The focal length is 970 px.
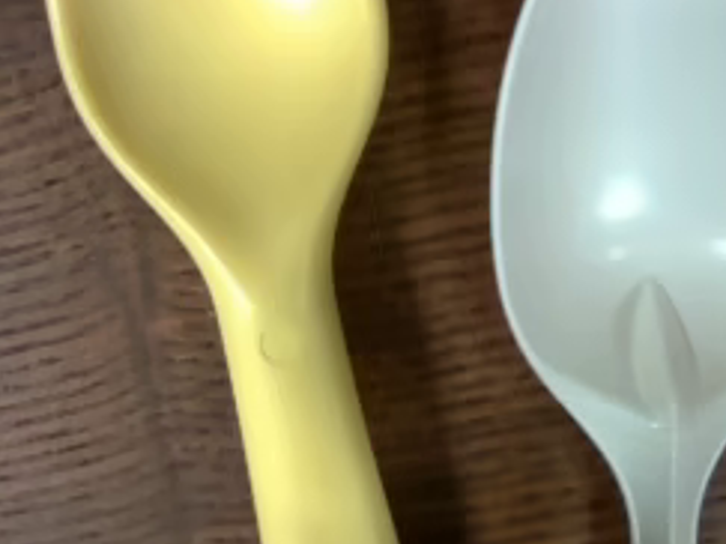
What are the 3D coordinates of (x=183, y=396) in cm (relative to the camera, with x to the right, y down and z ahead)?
(-2.0, 1.4, 11.7)

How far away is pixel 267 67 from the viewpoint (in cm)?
10.2

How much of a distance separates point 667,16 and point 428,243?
0.037 metres

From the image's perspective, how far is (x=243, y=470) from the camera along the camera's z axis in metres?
0.117

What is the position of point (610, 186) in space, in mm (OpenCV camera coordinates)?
(26, -9, 100)

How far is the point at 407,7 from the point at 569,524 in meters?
0.064

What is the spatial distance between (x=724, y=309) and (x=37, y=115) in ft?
0.258

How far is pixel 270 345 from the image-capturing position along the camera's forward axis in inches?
4.09

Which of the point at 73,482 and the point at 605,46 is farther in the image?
the point at 73,482

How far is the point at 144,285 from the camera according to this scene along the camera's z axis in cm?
11.7

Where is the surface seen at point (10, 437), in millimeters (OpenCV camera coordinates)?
(-39, 19, 119)

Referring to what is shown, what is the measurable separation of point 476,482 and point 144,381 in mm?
40

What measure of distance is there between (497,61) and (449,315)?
3.0 cm

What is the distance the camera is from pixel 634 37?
97 millimetres

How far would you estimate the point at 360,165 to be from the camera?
113mm

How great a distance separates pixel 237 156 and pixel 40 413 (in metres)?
0.040

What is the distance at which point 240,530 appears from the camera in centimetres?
11.8

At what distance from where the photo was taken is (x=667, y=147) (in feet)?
0.323

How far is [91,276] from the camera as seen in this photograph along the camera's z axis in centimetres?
11.7
